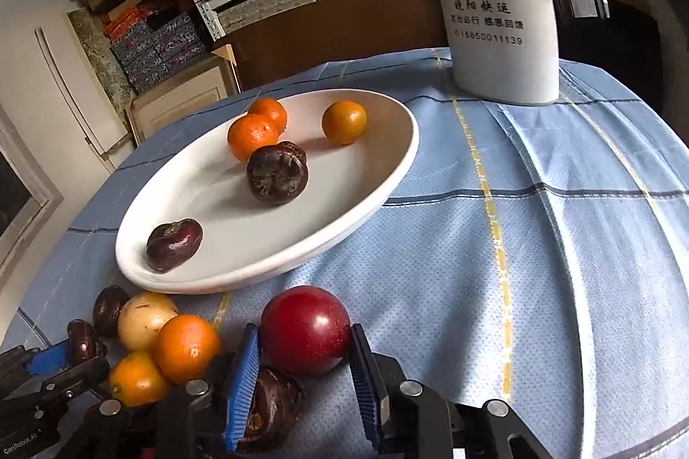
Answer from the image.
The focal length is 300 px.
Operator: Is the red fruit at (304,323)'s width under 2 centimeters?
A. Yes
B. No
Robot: B. No
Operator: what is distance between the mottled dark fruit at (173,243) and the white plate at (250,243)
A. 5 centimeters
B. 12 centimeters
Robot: A. 5 centimeters
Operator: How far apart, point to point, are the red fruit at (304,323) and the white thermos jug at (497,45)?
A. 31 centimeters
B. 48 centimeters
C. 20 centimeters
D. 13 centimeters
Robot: A. 31 centimeters
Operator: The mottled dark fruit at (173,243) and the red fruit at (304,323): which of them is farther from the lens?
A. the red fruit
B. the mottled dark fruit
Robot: B. the mottled dark fruit
